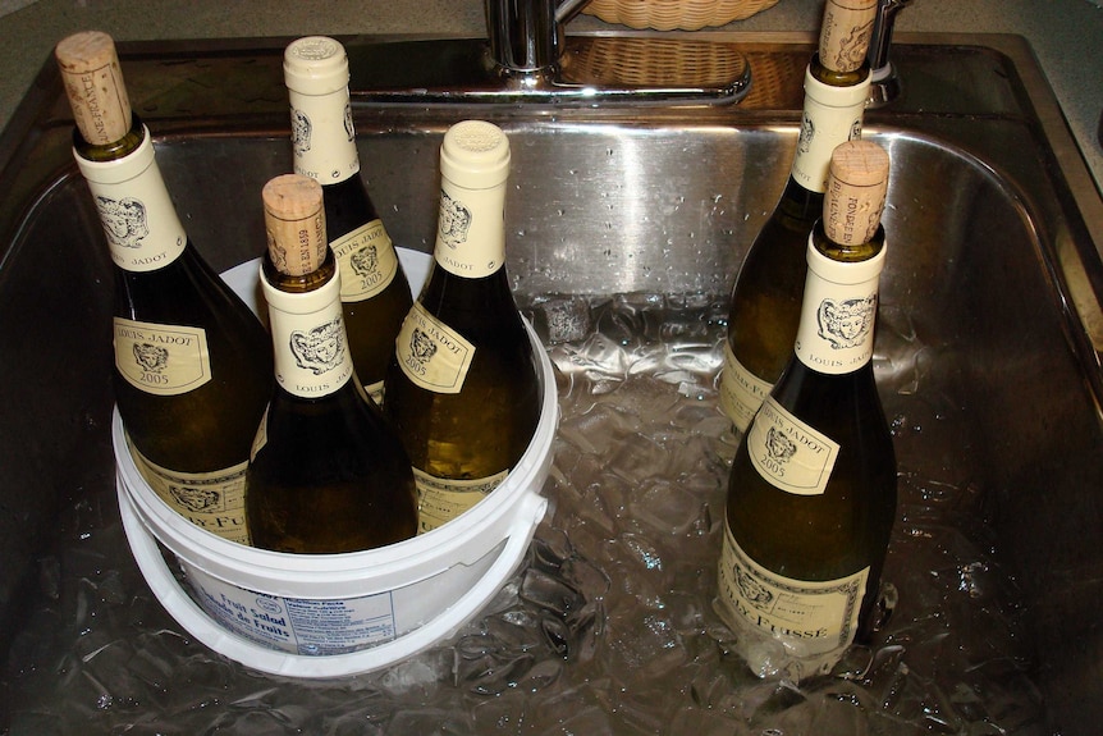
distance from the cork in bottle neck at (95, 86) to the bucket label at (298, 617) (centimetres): 25
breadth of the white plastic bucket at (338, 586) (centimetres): 19
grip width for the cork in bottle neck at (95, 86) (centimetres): 2
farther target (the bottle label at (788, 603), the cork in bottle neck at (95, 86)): bottle label
